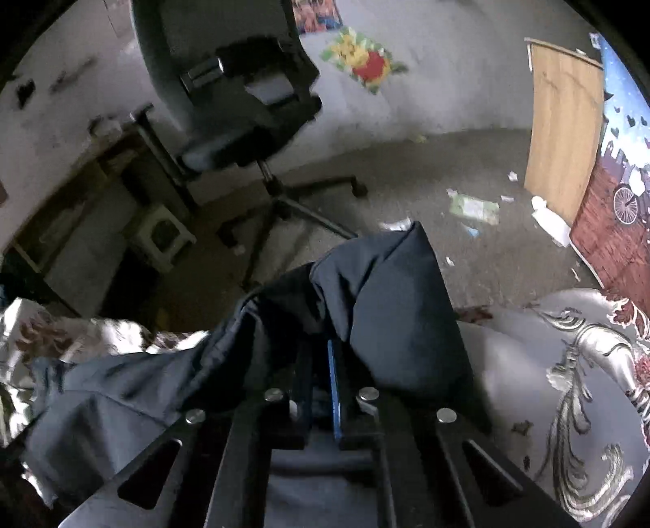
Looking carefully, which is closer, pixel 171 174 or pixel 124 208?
pixel 171 174

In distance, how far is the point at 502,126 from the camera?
118.2 cm

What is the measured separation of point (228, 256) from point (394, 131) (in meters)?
1.20

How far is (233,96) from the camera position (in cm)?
42.4

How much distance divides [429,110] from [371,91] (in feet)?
1.29

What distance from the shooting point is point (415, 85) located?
103.2cm

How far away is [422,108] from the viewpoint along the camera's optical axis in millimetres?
1152

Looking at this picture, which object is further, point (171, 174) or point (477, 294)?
point (477, 294)

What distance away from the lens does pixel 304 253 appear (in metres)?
0.92

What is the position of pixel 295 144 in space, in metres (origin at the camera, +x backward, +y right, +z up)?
(-1.301, -0.146, 0.805)

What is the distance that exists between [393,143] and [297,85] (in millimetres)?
1009

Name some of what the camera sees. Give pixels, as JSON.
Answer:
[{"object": "wooden board", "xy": [564, 121]}, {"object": "jacket", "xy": [389, 308]}, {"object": "pale bedspread", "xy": [569, 365]}]

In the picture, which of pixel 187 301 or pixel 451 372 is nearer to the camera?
pixel 451 372

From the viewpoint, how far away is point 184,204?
4.606 ft

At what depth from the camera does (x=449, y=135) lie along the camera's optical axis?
4.075ft

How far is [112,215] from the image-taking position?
1.05 m

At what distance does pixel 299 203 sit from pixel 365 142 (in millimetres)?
843

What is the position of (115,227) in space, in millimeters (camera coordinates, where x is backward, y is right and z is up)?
(-1062, -1188, 320)
